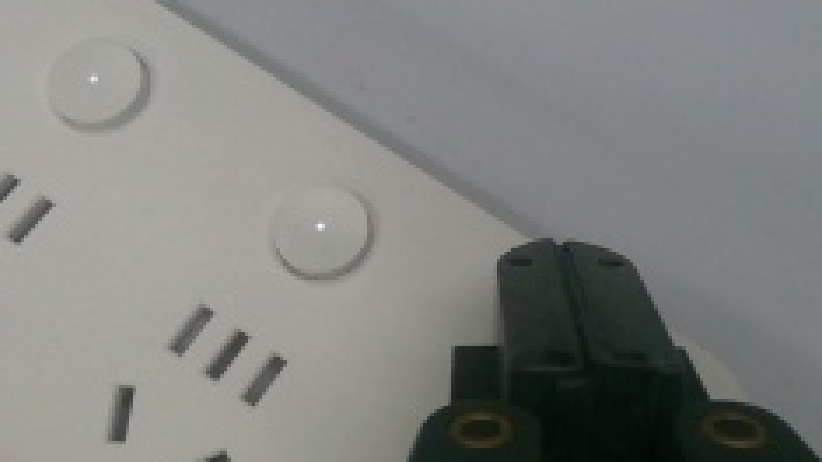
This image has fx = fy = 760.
[request] Does the power strip appear to the left or to the right of the round white button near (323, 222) in the frame?
(1) left
(2) right
[reply] 1
[request] Is the width of the round white button smaller than 3 cm?
(1) Yes
(2) No
[reply] 1
